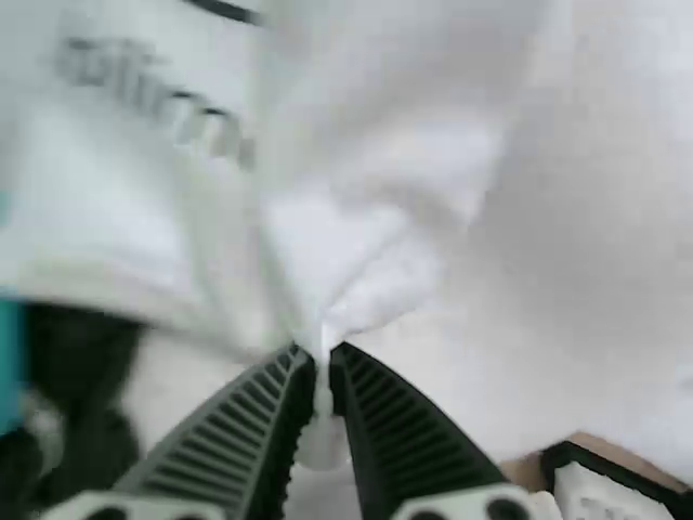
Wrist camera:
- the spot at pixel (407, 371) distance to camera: 19.1 cm
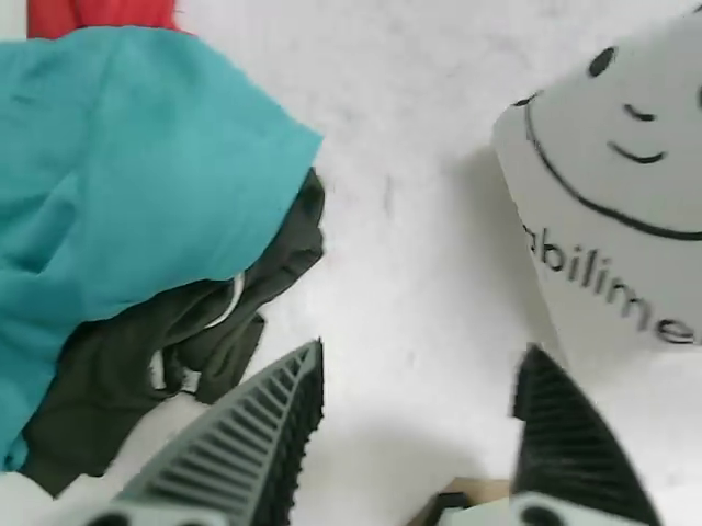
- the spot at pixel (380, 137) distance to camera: 24.6 cm
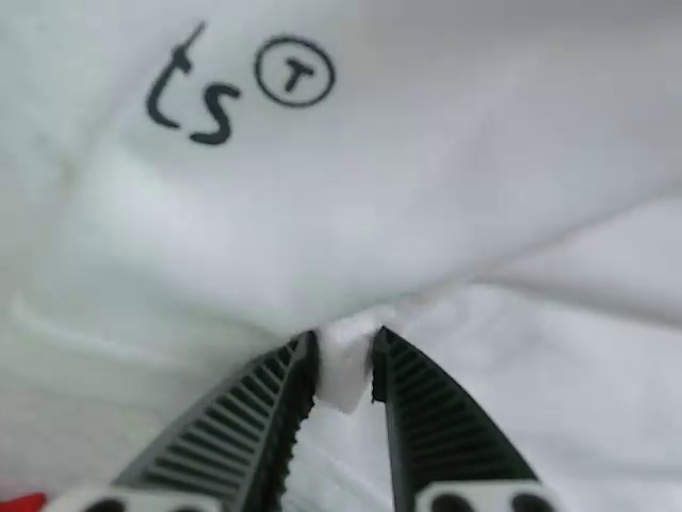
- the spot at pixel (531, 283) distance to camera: 12.8 cm
